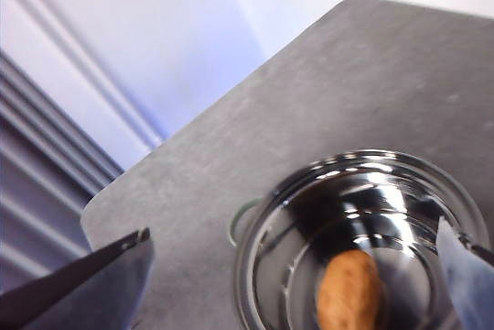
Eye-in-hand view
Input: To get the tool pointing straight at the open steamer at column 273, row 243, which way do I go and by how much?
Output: Left by 2.7 centimetres, down by 17.9 centimetres.
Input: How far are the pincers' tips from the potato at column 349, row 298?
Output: 27.4 centimetres.
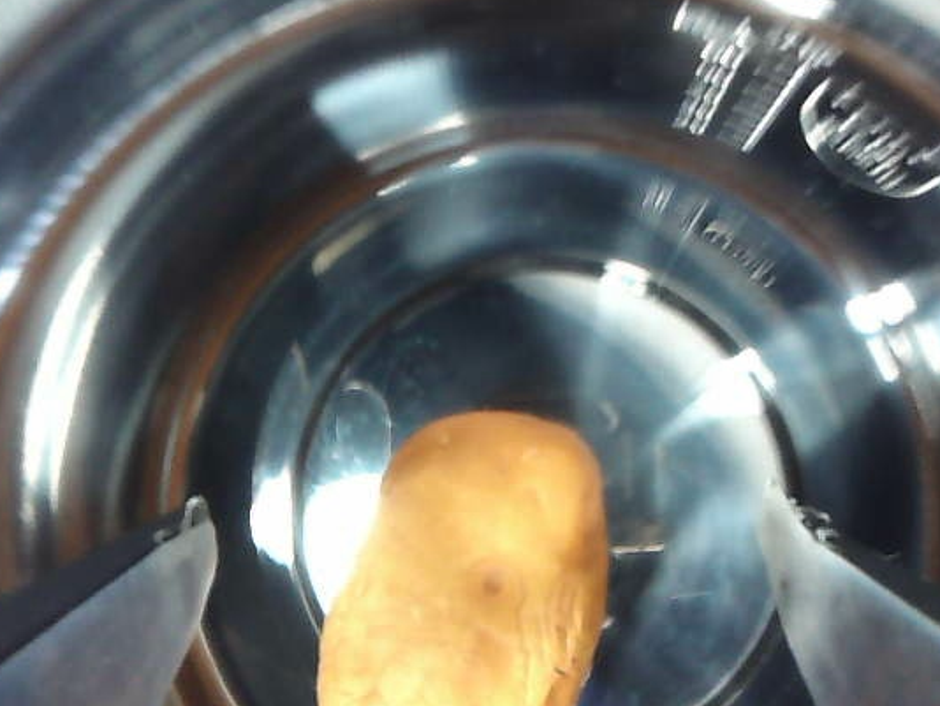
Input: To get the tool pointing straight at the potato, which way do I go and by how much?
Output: Left by 0.4 centimetres, down by 1.9 centimetres.
